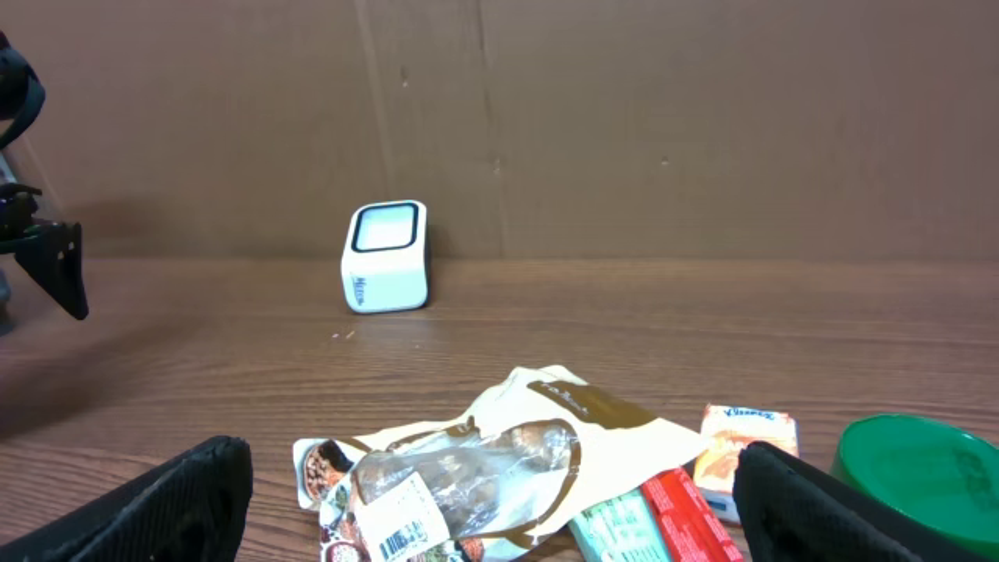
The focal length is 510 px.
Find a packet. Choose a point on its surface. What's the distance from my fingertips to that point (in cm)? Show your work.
Where the fingertips would meet: at (494, 465), depth ≈ 9.5 cm
Packet: at (453, 490), depth ≈ 27.7 cm
Ahead = object depth - fingertip depth = 27.7 - 9.5 = 18.2 cm
Right of the fingertips ≈ -2.3 cm
Down from the fingertips ≈ 8.1 cm
Straight-line distance = sqrt(ahead^2 + right^2 + down^2) = sqrt(18.2^2 + (-2.3)^2 + 8.1^2) = 20.1 cm
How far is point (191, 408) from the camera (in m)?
0.428
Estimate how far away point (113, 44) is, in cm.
66.7
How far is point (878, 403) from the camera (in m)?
0.351
